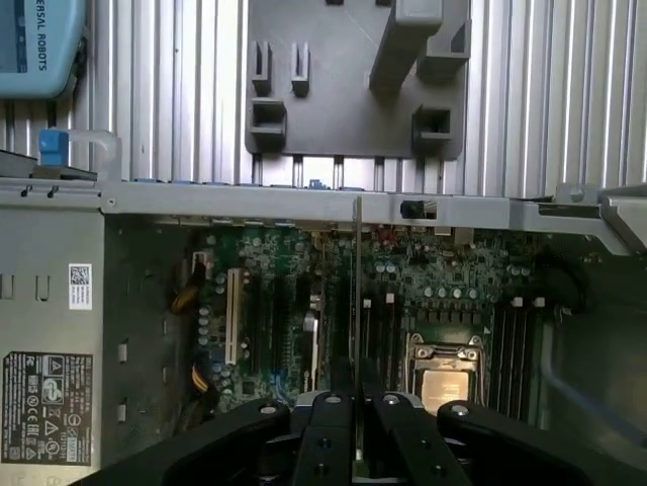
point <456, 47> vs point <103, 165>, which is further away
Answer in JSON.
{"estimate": "point <456, 47>"}
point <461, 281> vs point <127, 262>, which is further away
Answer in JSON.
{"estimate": "point <461, 281>"}
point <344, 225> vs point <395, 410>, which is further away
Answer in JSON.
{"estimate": "point <344, 225>"}
